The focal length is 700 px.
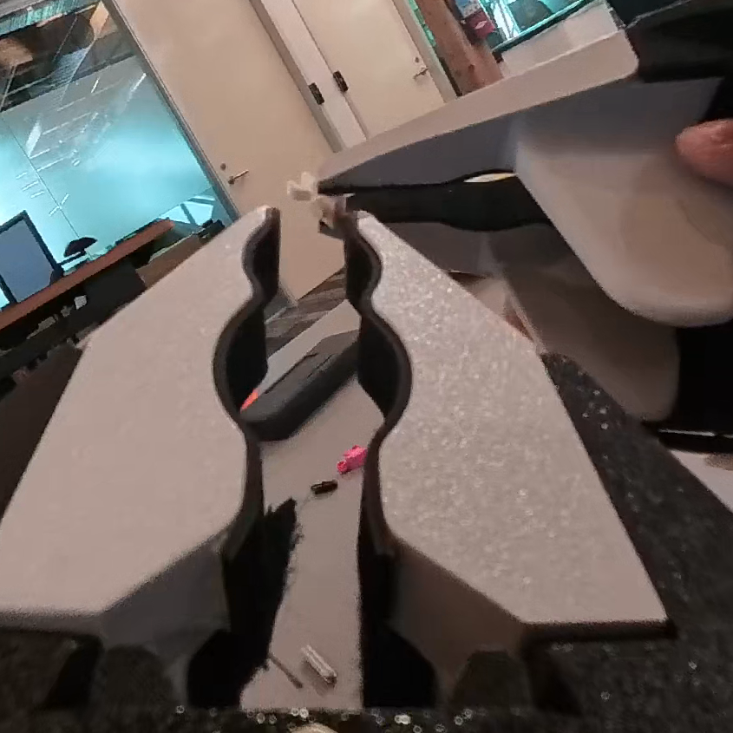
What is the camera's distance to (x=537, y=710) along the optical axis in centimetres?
6.7

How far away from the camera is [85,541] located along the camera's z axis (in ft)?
0.23

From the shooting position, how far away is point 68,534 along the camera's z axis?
7.0 cm

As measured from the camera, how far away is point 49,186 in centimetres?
371.6

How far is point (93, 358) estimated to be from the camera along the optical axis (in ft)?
0.30

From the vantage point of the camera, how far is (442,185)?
0.15 meters

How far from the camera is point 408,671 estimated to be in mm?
259

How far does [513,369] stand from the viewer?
95 mm
